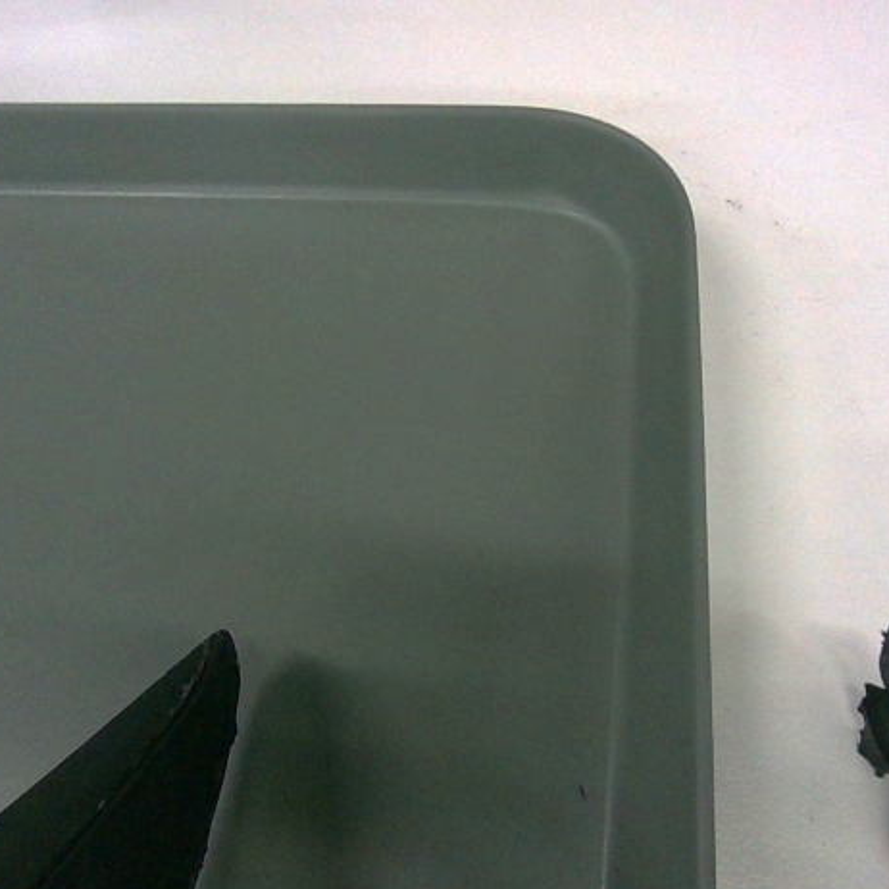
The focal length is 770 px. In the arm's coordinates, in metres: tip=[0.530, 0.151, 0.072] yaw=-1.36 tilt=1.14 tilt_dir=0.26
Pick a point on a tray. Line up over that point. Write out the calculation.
Tray: pixel (331, 383)
Going straight down, the gripper lands at: (548, 658)
Gap right in the image ≈ -0.035 m
Gap up in the image ≈ 0.050 m
Image right, in the arm's axes = (cos(yaw), sin(yaw)) = (cos(-1.36), sin(-1.36)) = (0.209, -0.978)
Image up, in the arm's axes = (-sin(yaw), cos(yaw)) = (0.978, 0.209)
Move = gap right · image right + gap up · image up = -0.035 · (0.209, -0.978) + 0.050 · (0.978, 0.209) = (0.042, 0.045) m
Target = tip + move = (0.530, 0.151) + (0.042, 0.045) = (0.572, 0.196) m
Distance to move = √(0.042² + 0.045²) = 0.062 m
Lined up before the move (within 0.02 m)? 0.062 ≥ 0.02, so no
